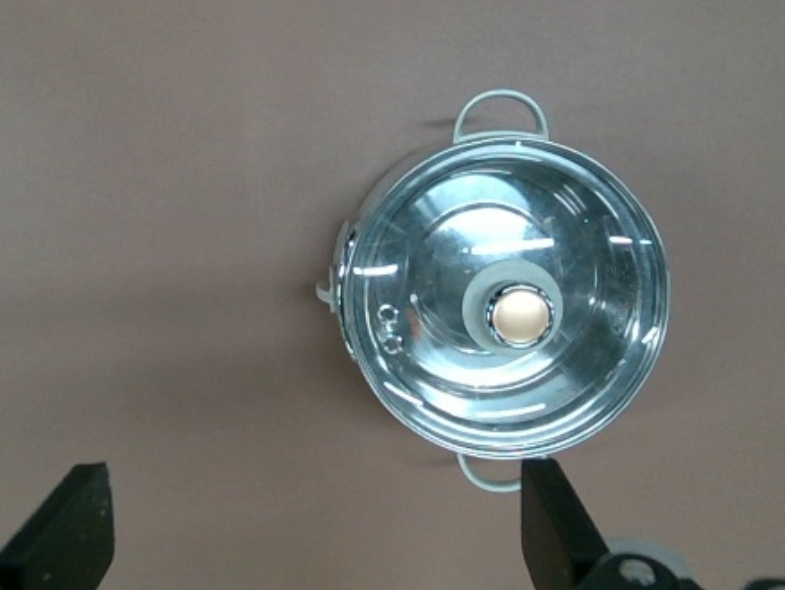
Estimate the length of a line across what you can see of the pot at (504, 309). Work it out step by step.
Physical size ≈ 24.5 cm
Opposite edges: (388, 409), (617, 180)
Apparent size = √((617 − 388)² + (409 − 180)²) = 324 px
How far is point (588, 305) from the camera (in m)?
0.581
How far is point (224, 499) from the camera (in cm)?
66.4
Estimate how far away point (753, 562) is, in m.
0.661
